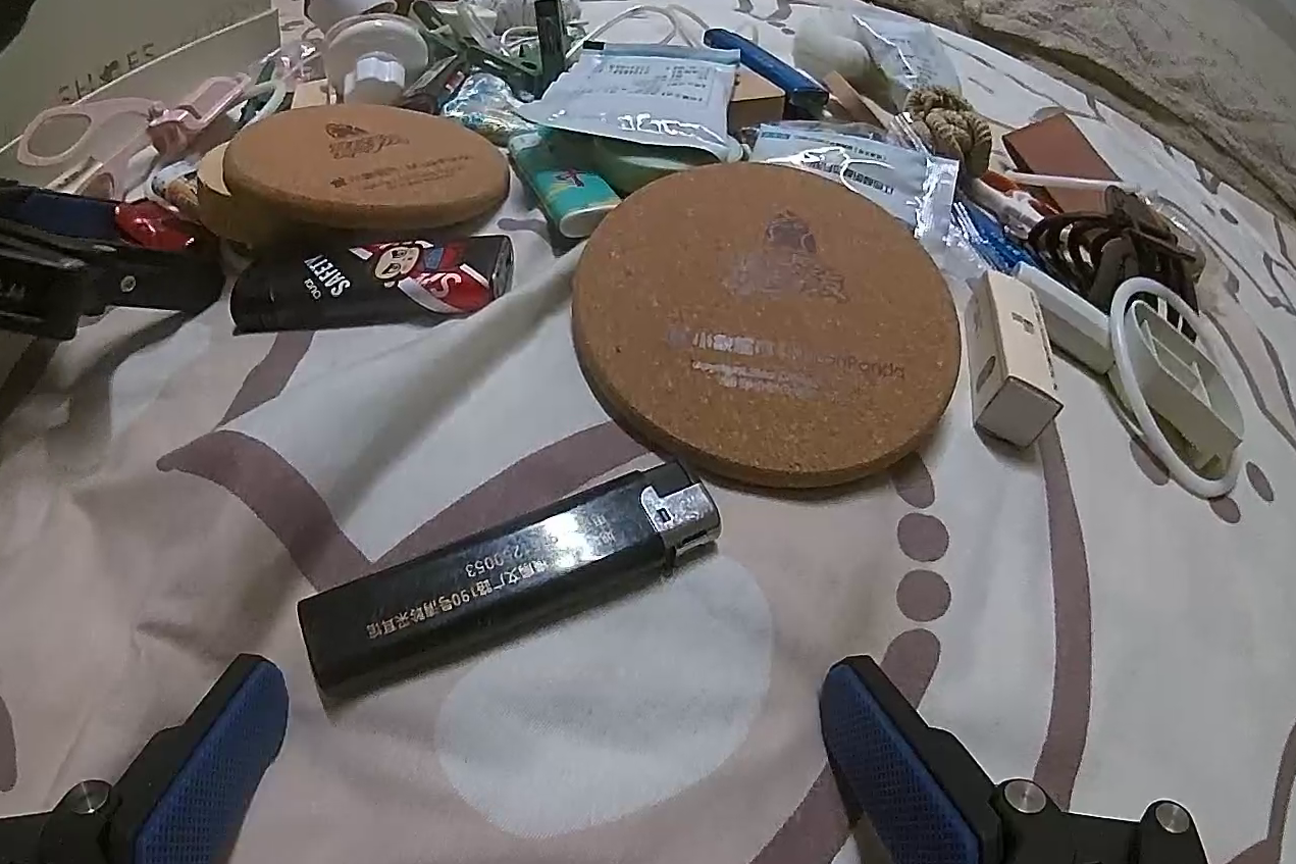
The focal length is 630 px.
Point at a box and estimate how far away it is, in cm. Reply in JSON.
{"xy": [1014, 399], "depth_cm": 12.4}
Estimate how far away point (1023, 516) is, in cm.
12.0
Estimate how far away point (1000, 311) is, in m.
0.137
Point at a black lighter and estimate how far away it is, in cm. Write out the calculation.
Position in the image: (402, 619)
Opposite edges: (491, 528), (528, 625)
Apparent size = sqrt((528 - 491)**2 + (625 - 528)**2) = 104 px
Real size ~ 1.8 cm
Depth = focal length * real size / apparent size = 630 * 1.8 / 104 = 10.9 cm
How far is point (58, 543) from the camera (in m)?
0.110
